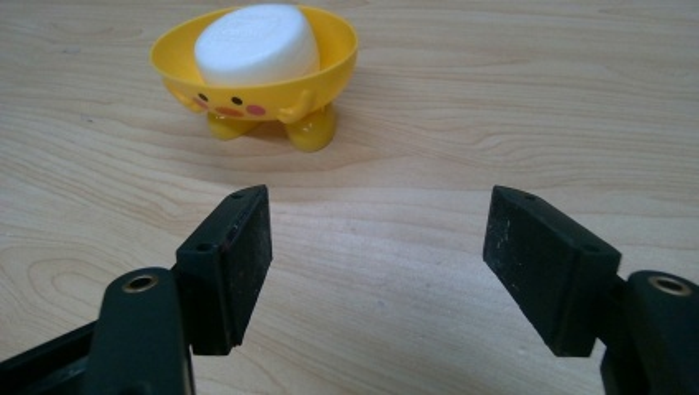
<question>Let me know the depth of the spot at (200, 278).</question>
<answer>6.9 cm.</answer>
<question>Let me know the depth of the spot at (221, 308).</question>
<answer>7.0 cm.</answer>
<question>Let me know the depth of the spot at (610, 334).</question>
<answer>6.7 cm.</answer>
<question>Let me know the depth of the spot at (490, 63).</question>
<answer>23.8 cm.</answer>
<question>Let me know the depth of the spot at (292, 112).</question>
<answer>18.5 cm.</answer>
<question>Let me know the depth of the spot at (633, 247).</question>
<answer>15.6 cm.</answer>
